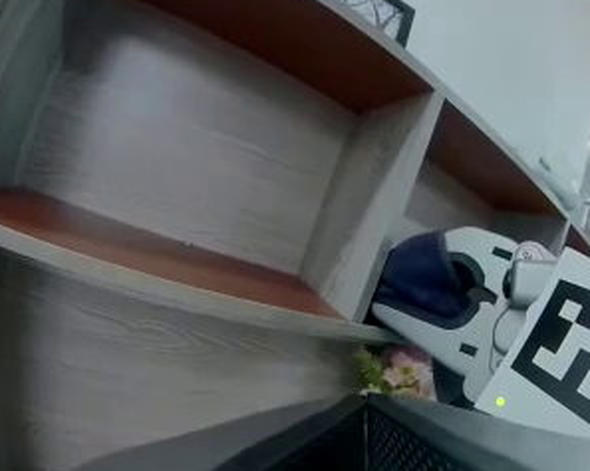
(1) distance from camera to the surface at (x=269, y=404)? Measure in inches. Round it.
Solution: 14 in.
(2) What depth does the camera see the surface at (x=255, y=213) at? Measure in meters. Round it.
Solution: 0.32 m.
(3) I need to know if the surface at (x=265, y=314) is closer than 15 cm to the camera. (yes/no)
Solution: No.
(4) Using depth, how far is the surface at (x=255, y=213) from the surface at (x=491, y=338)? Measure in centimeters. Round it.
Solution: 25 cm.
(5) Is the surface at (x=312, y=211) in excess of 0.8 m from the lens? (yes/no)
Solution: No.
